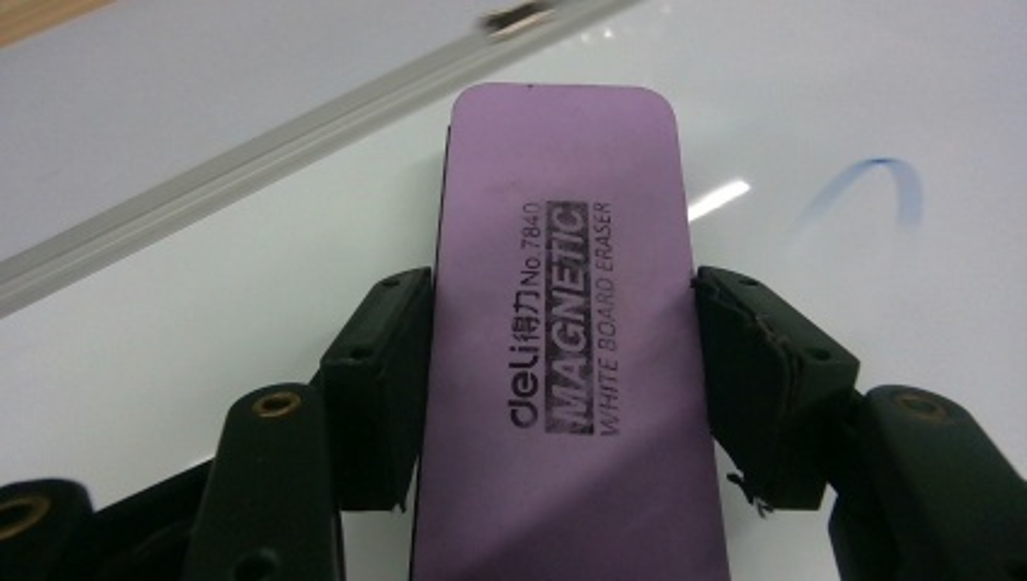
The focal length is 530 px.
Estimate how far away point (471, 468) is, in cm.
8.0
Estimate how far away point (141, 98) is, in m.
0.18
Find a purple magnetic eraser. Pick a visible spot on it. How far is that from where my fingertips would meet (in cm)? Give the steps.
Where the fingertips would meet: at (558, 325), depth ≈ 11.4 cm
Purple magnetic eraser: at (567, 490), depth ≈ 7.9 cm
Forward = object depth - fingertip depth = 7.9 - 11.4 = -3.5 cm
Right of the fingertips ≈ -0.1 cm
Down from the fingertips ≈ 2.2 cm
Straight-line distance = √(forward² + right² + down²) = √((-3.5)² + (-0.1)² + 2.2²) = 4.1 cm
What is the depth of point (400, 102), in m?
0.16
